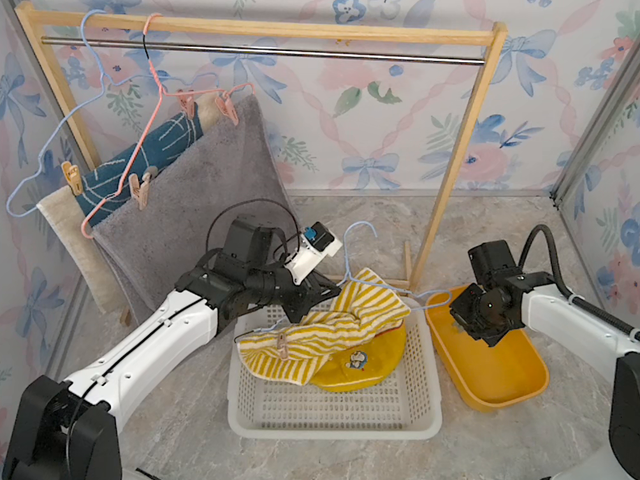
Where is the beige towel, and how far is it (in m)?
(64, 212), 0.713 m
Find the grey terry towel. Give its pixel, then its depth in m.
(231, 172), 0.850 m
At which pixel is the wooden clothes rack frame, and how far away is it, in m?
(30, 16), 0.603 m
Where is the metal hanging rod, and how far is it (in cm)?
(63, 40), 63.2 cm
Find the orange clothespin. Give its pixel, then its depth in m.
(71, 172), 0.666 m
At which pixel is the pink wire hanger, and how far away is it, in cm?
(120, 191), 65.5 cm
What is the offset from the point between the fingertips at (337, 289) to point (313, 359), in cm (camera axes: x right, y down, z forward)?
-3.8, 13.4, 7.1
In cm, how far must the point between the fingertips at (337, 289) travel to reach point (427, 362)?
21.5
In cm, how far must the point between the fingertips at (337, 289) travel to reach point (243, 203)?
23.4
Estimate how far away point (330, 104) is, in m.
1.07
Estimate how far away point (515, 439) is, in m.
0.85
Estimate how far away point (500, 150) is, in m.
1.17
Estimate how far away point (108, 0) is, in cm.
89.5
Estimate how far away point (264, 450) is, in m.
0.84
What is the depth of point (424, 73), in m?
1.02
